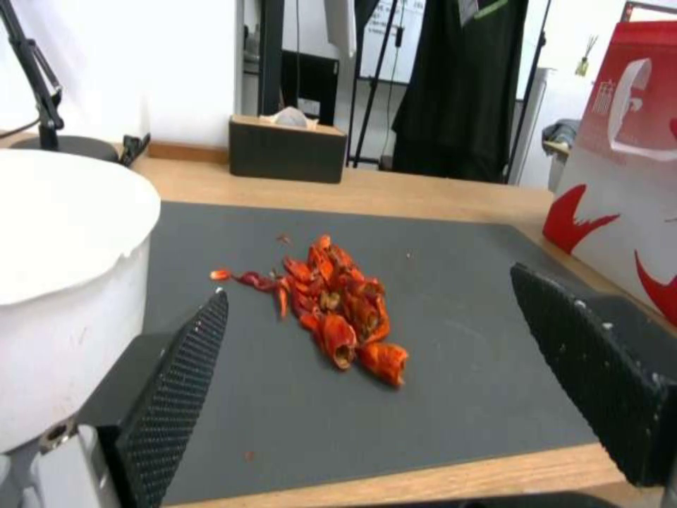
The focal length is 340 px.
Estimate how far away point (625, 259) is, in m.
0.534
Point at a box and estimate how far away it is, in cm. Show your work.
Location: (266, 150)
Edges: (229, 144), (344, 156)
Size in pixels = √((344 - 229)² + (156 - 144)²) = 116 px
Real size ≈ 22.6 cm
Distance from the camera = focal length × real size / size in pixels = 340 × 22.6 / 116 = 66.2 cm
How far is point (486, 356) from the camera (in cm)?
36.1
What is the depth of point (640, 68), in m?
0.485
